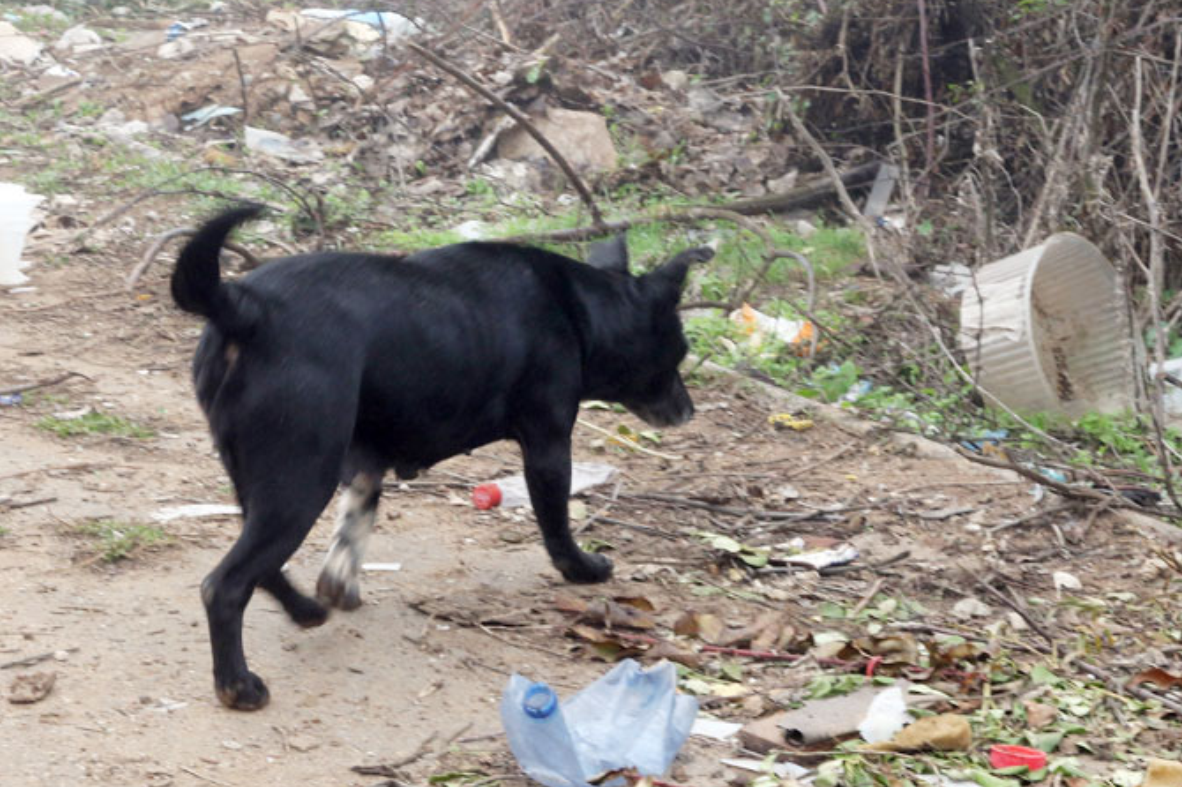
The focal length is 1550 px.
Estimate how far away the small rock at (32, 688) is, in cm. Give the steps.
Edges: (7, 693), (56, 684)
True span ≈ 11.9 cm
Span in the image = √((56 − 7)² + (693 − 684)²) = 50 px
Distance from the camera = focal length × true span / span in the image = 1550 × 11.9 / 50 = 368.9 cm
